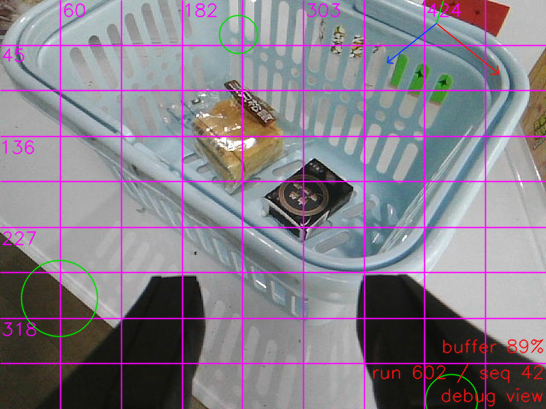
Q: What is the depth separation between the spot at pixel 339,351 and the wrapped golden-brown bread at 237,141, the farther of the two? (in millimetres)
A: Roughly 57 mm farther from the camera.
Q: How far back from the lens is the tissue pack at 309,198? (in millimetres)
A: Close to 400 mm.
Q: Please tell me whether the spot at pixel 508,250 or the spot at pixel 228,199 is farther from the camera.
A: The spot at pixel 508,250 is deeper.
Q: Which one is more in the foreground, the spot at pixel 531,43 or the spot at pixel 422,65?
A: Closer: the spot at pixel 422,65
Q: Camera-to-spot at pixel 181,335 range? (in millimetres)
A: 89 mm, roughly.
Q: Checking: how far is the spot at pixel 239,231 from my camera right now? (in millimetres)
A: About 210 mm.
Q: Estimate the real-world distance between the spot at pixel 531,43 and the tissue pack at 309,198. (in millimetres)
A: Straight line: 432 mm.
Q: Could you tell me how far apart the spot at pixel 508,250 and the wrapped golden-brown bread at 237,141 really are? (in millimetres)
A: I'd say 285 mm.
